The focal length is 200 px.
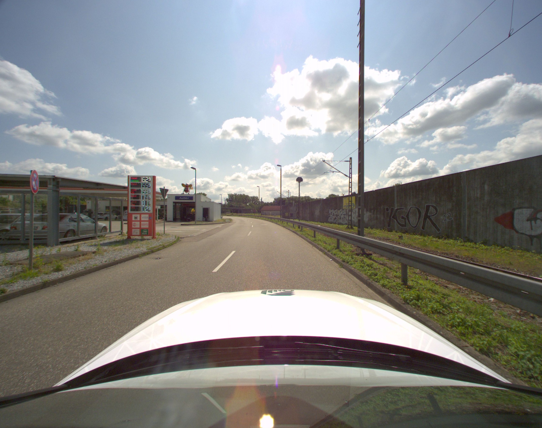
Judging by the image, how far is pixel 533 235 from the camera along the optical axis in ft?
28.2

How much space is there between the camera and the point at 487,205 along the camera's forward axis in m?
10.4

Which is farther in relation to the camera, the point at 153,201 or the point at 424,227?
the point at 424,227

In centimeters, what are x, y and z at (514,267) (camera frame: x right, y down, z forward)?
(756, 169, 640)

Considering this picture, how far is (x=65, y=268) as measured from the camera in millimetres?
5463

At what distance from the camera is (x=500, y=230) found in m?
9.85

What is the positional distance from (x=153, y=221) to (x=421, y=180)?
18.1 meters

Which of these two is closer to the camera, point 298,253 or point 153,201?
point 298,253

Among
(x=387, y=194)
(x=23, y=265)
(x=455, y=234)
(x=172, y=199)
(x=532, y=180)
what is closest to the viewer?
(x=23, y=265)

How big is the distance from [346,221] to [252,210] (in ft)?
154

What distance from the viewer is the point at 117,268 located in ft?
19.8

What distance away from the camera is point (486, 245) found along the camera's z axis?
404 inches

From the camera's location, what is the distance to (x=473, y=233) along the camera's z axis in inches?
436

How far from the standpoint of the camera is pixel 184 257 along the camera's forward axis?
292 inches

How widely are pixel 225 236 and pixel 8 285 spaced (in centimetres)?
974

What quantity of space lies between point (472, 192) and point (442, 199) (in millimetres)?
1935

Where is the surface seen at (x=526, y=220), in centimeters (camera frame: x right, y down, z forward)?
(1096, 32, 884)

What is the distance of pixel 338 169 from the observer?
2167 cm

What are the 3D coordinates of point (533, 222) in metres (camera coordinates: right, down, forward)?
(11.01, 0.39, 8.65)

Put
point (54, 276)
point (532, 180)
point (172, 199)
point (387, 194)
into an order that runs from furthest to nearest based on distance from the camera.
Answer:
point (172, 199) > point (387, 194) > point (532, 180) > point (54, 276)

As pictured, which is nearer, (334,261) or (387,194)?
(334,261)

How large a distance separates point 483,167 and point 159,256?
16043 mm

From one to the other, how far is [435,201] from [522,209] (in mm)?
4594
